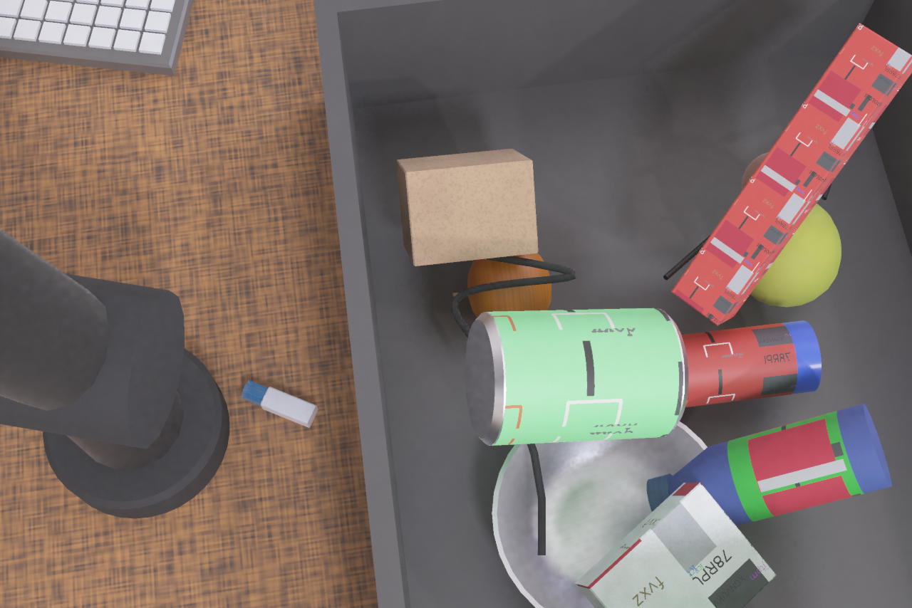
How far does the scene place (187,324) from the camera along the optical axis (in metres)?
0.811

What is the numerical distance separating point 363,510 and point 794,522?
0.902ft

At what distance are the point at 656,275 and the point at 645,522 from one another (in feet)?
0.669

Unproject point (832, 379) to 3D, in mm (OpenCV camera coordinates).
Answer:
(250, 50, 790)

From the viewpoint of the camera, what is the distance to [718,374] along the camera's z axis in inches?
28.18

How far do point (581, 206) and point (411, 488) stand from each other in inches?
9.24

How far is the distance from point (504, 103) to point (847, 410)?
0.344m

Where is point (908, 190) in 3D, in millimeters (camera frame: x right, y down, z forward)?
(311, -78, 815)

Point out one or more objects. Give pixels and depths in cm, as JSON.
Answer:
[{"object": "bottle", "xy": [786, 467], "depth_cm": 66.5}, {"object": "box", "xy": [794, 174], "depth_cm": 67.4}]

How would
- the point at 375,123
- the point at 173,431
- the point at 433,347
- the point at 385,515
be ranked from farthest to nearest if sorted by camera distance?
the point at 375,123, the point at 433,347, the point at 173,431, the point at 385,515

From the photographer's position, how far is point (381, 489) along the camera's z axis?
645mm

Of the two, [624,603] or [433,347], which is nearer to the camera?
[624,603]

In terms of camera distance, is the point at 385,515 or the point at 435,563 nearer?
the point at 385,515

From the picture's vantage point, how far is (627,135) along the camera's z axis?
2.826ft

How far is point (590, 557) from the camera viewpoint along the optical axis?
0.743m

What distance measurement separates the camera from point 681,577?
25.97 inches

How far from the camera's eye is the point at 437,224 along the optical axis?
728 mm

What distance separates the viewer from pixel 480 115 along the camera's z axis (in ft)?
2.850
